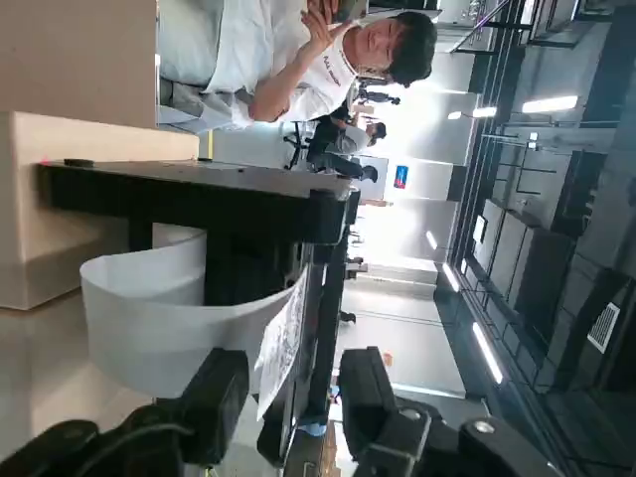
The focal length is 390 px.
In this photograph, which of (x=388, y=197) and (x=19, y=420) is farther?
(x=388, y=197)

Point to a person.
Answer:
[298, 59]

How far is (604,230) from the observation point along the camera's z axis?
3512 mm

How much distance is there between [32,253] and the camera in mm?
192

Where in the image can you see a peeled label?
(282, 339)

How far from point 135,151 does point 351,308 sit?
21.059ft

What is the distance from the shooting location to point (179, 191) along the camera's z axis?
18.1 cm

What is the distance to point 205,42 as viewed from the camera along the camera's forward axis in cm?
92.5

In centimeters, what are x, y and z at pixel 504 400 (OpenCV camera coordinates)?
(235.5, 203.8, 490.2)

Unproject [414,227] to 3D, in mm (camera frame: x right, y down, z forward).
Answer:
(1586, -262, 6506)

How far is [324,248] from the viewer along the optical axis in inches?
8.07

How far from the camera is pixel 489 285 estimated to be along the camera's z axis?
236.90 inches

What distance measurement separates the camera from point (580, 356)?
12.859ft

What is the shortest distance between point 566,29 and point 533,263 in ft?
9.958

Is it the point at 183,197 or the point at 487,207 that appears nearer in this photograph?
the point at 183,197

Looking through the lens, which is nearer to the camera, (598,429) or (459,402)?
(598,429)

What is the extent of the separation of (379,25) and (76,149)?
112.0 centimetres

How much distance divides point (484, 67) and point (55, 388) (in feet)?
22.764

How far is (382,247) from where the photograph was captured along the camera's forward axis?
21.730 feet
